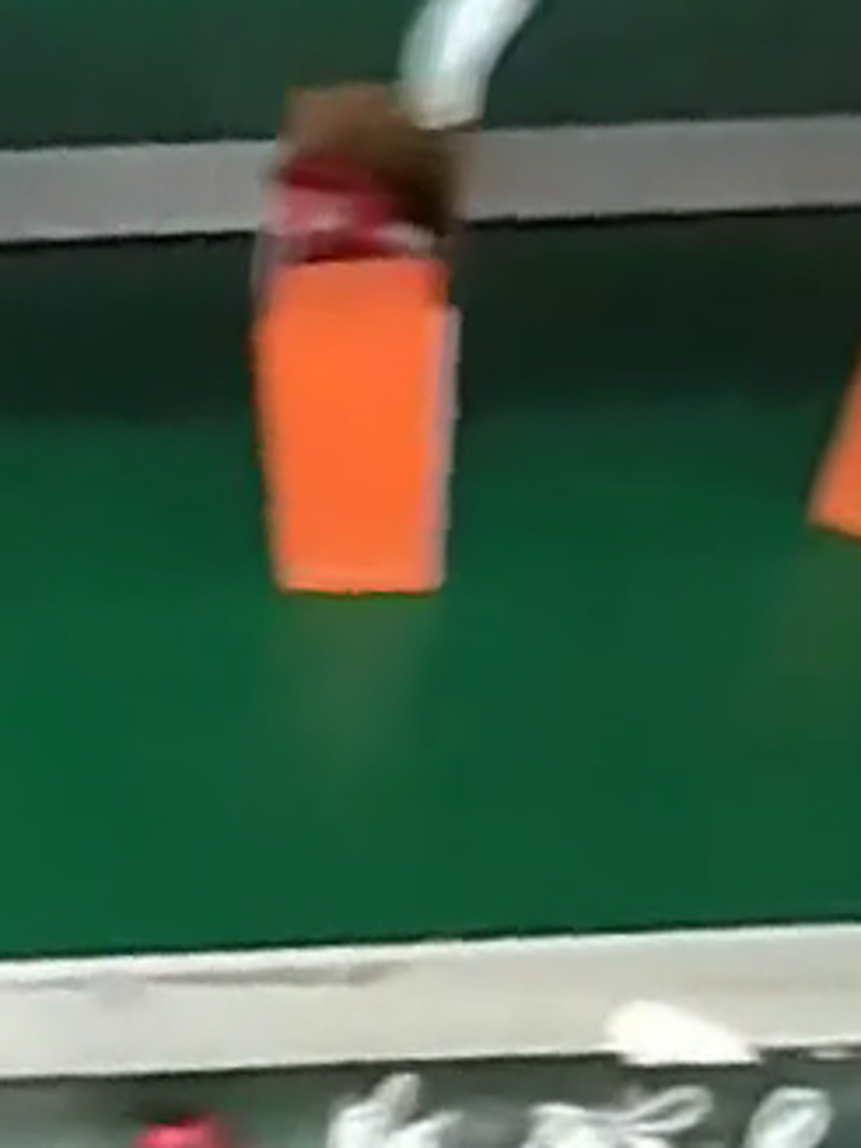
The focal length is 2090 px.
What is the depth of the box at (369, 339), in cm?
68.3
